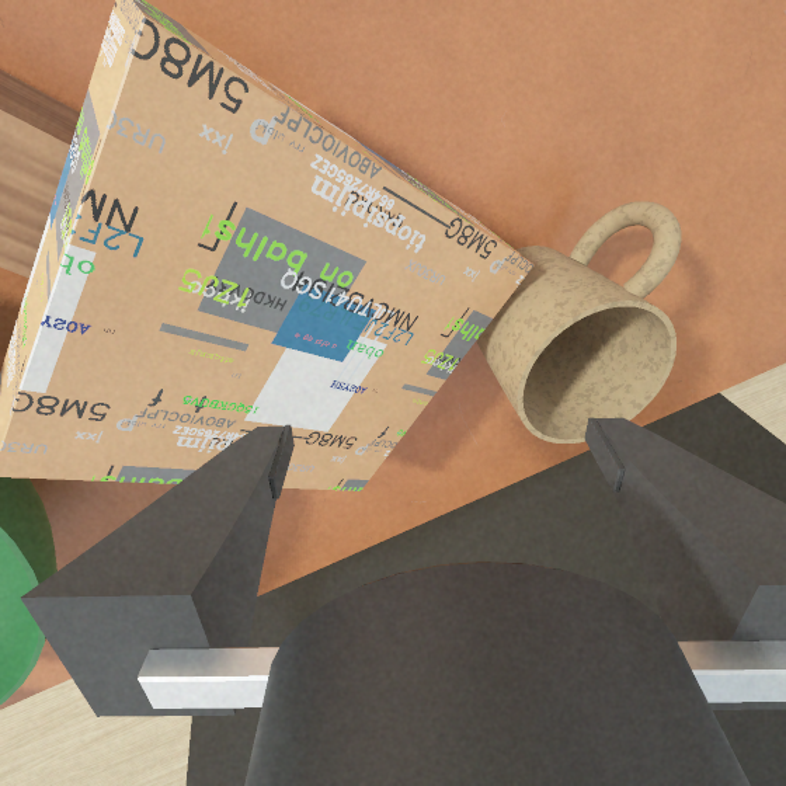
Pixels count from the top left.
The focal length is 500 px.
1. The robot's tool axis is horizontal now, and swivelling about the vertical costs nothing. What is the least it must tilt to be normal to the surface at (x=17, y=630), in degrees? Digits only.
21
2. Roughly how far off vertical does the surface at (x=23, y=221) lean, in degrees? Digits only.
90
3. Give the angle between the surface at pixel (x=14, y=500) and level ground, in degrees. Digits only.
82
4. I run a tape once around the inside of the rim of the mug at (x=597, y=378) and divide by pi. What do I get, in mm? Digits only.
67
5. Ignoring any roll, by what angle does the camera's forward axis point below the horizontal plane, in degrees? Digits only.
52
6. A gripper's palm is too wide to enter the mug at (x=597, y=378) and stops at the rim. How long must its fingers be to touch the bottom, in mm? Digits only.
68
